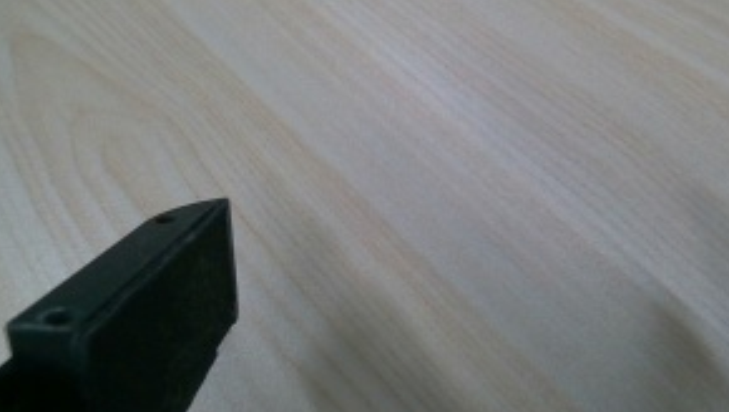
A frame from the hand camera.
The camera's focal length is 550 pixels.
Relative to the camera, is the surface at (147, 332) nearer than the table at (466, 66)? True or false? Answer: True.
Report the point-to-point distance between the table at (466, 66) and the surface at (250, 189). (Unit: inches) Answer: ~2.4 in.
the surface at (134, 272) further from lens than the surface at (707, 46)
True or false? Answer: False.
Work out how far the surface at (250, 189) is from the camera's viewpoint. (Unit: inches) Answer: ~5.3 in.
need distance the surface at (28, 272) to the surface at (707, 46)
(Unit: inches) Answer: ~6.8 in.
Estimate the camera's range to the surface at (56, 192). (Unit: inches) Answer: ~5.7 in.
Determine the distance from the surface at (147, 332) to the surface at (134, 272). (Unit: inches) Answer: ~0.3 in.
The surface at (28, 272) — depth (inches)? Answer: ~5.3 in.
